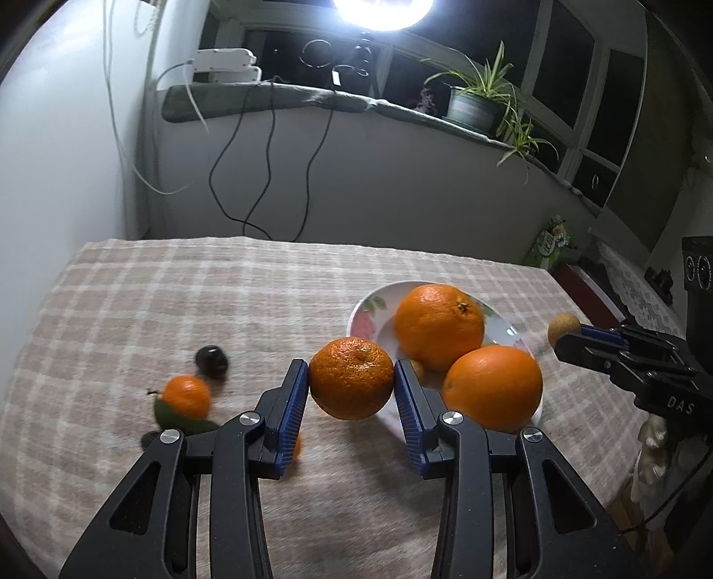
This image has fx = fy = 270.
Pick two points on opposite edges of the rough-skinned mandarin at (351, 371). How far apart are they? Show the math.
Actual span ≈ 3.8 cm
Edges: (351, 336), (351, 420)
Span in pixels = 420 - 336 = 84 px
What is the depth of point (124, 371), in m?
0.150
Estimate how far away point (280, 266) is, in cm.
28.8
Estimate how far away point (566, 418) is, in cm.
19.7
